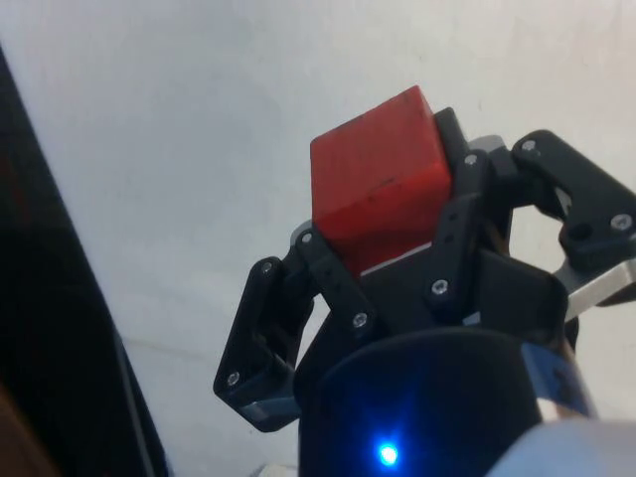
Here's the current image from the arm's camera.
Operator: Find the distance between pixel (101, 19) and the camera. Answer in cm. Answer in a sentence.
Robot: The distance between the lens and pixel (101, 19) is 40.1 cm.
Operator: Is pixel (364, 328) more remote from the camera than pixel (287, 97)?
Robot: no
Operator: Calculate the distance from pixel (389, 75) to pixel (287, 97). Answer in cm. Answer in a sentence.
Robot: From pixel (389, 75) to pixel (287, 97) it is 7.4 cm.
